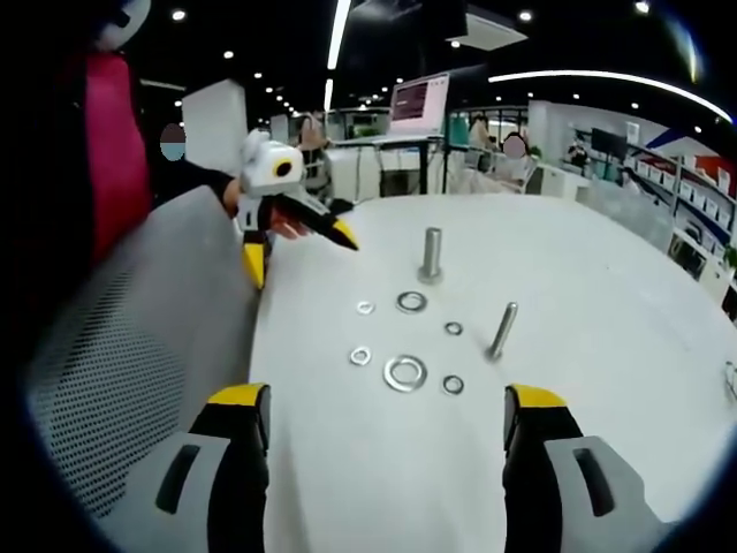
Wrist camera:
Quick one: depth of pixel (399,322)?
About 244 mm
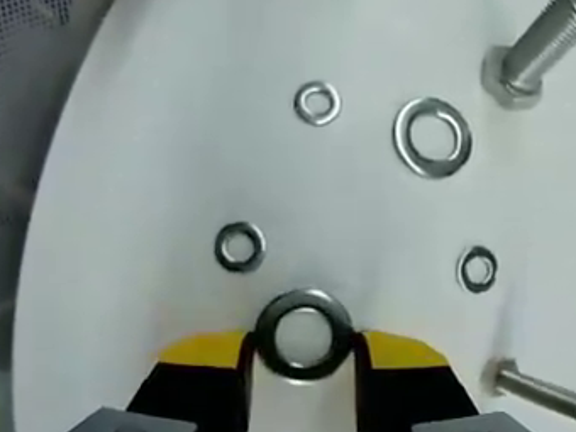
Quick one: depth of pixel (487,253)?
About 130 mm
